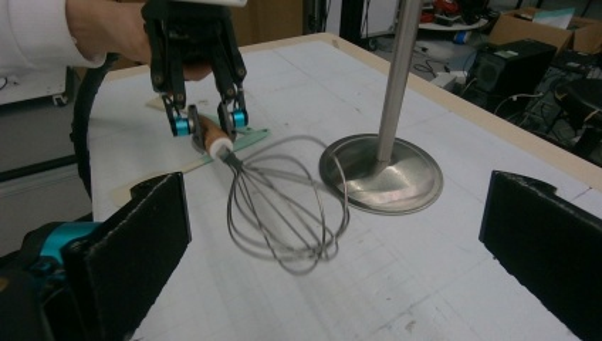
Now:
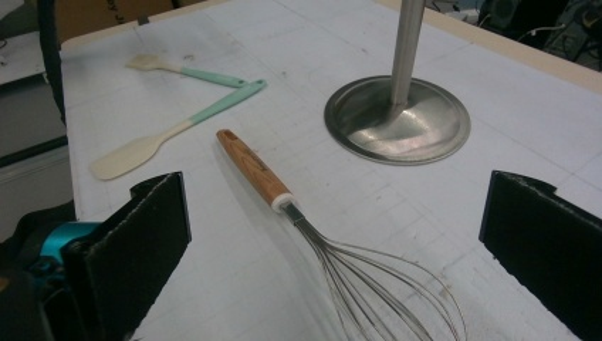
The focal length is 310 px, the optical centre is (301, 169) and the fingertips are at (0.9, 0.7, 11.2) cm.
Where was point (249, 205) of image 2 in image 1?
[250, 239]
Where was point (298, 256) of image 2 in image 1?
[290, 286]
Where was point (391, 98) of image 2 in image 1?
[377, 155]
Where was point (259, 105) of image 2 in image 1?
[262, 151]
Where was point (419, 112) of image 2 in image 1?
[400, 169]
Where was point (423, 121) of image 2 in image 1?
[403, 177]
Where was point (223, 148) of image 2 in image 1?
[229, 187]
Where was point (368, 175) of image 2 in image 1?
[353, 221]
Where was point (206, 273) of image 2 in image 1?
[207, 296]
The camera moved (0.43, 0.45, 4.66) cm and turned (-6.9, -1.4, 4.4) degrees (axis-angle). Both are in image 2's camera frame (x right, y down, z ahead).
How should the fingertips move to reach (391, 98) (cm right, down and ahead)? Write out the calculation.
Match in image 1: (377, 155)
Lens distortion: small
With the camera's turn undone = (377, 155) rotated by (6.9, 1.4, -4.4) degrees = (383, 111)
Disparity in y = 111 − 98 = 13 px
Pixels from centre = 111 − 169 = -58 px
Depth = (focal length × move down − pixels from centre × move ahead) / disparity = (310 × 0.45 − (-58) × 4.66) / 13 = (139.5 − (-270.28)) / 13 = 409.78 / 13 = 31.5 cm
Right of the camera = (x − centre x) × depth / focal length = (391 − 301) × 31.5 / 310 = 9.1 cm
Down from the camera = (y − centre y) × depth / focal length = (98 − 169) × 31.5 / 310 = -7.2 cm
From the fingertips = (right, down, depth) − fingertips = (9.1, -7.2, 31.5) − (0.9, 0.7, 11.2) = (8.2, -7.9, 20.3) cm
Would the fingertips close on that exact spot? no
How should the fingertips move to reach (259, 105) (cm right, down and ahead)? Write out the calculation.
Match in image 1: (262, 151)
Lens distortion: small
With the camera's turn undone = (262, 151) rotated by (6.9, 1.4, -4.4) degrees = (266, 116)
Disparity in y = 116 − 105 = 11 px
Pixels from centre = 116 − 169 = -53 px
Depth = (focal length × move down − pixels from centre × move ahead) / disparity = (310 × 0.45 − (-53) × 4.66) / 11 = (139.5 − (-246.98)) / 11 = 386.48 / 11 = 35.1 cm
Right of the camera = (x − centre x) × depth / focal length = (259 − 301) × 35.1 / 310 = -4.8 cm
Down from the camera = (y − centre y) × depth / focal length = (105 − 169) × 35.1 / 310 = -7.2 cm
From the fingertips = (right, down, depth) − fingertips = (-4.8, -7.2, 35.1) − (0.9, 0.7, 11.2) = (-5.7, -7.9, 23.9) cm
Would the fingertips close on that exact spot? no
